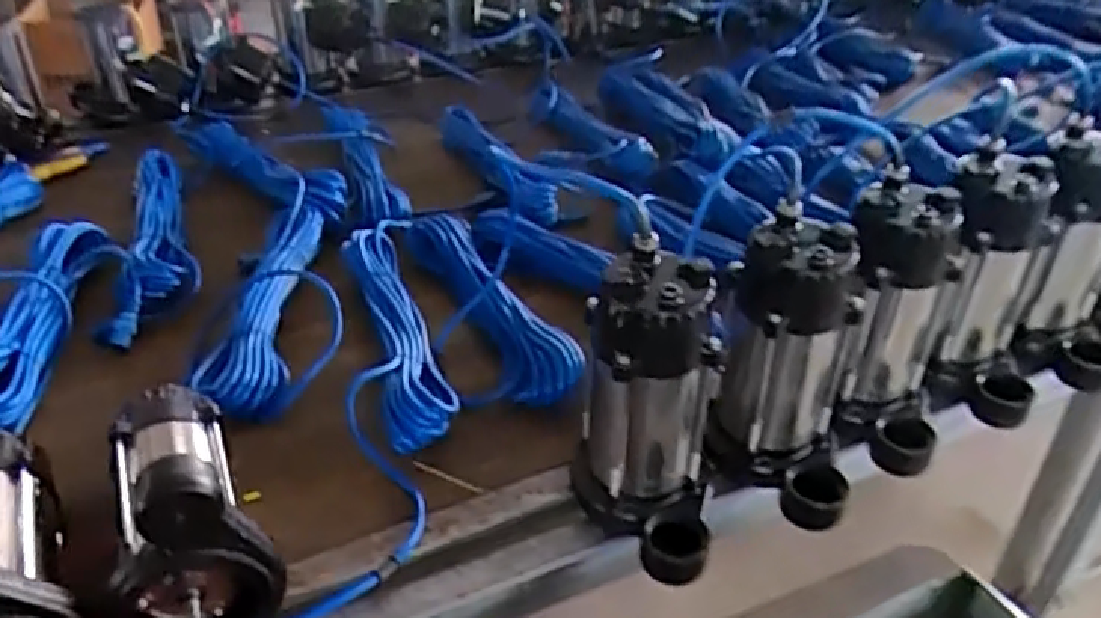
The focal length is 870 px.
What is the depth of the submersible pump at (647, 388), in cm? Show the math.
Edges: (672, 252), (649, 574)
True size ≈ 25.6 cm
Size in the image = sqrt((672 - 649)^2 + (574 - 252)^2) = 323 px
Distance from the camera = focal length * true size / size in the image = 870 * 25.6 / 323 = 69.0 cm
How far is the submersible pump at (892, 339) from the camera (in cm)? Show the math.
Edges: (908, 168), (878, 467)
True size ≈ 27.5 cm
Size in the image = sqrt((908 - 878)^2 + (467 - 168)^2) = 301 px
Distance from the camera = focal length * true size / size in the image = 870 * 27.5 / 301 = 79.5 cm
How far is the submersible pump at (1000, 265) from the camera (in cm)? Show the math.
Edges: (1014, 154), (976, 418)
True size ≈ 26.2 cm
Size in the image = sqrt((1014 - 976)^2 + (418 - 154)^2) = 267 px
Distance from the camera = focal length * true size / size in the image = 870 * 26.2 / 267 = 85.4 cm
